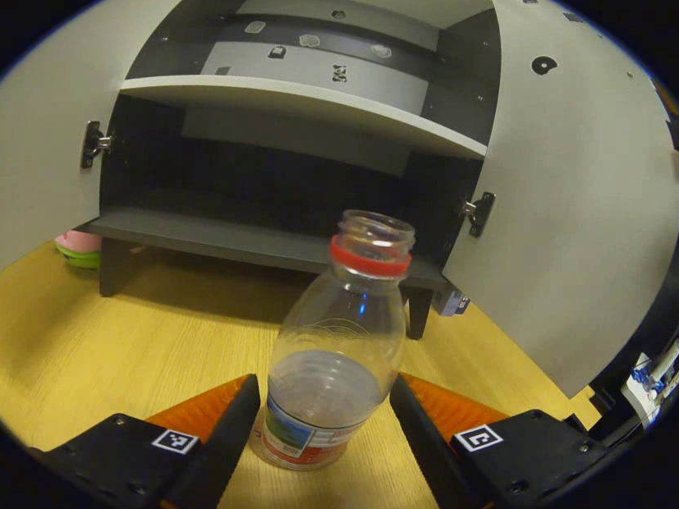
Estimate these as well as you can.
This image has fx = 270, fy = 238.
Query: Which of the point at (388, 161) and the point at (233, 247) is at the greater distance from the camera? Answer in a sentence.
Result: As for the point at (388, 161) and the point at (233, 247), the farther away is the point at (388, 161).
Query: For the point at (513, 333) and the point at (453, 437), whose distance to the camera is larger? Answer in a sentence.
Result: Of the two, the point at (513, 333) and the point at (453, 437), the farther is the point at (513, 333).
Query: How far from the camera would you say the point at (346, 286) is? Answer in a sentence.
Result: The z-distance from the camera to the point at (346, 286) is 10.3 cm.
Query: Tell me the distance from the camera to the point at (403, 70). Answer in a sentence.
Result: As far as I can tell, the point at (403, 70) is 41.8 cm from the camera.
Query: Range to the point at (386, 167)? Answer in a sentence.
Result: The camera sees the point at (386, 167) at a depth of 48.7 cm.
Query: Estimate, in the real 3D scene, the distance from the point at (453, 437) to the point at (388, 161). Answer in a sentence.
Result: Measured in 3D, the distance from the point at (453, 437) to the point at (388, 161) is 50.5 cm.
